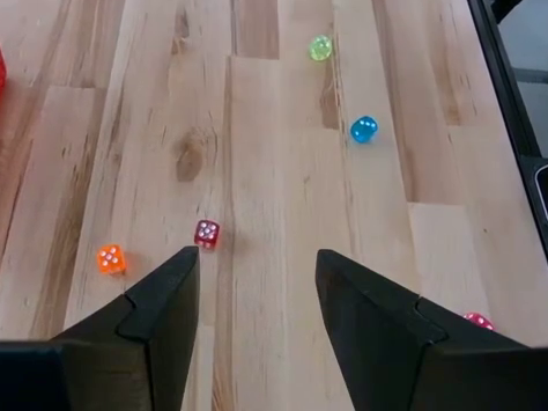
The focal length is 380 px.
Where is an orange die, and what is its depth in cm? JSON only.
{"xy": [111, 259], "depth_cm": 22.4}
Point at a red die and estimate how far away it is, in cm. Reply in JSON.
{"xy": [207, 235], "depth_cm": 23.5}
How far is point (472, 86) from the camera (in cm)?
31.4
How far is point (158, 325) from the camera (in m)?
0.066
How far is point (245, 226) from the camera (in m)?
0.250
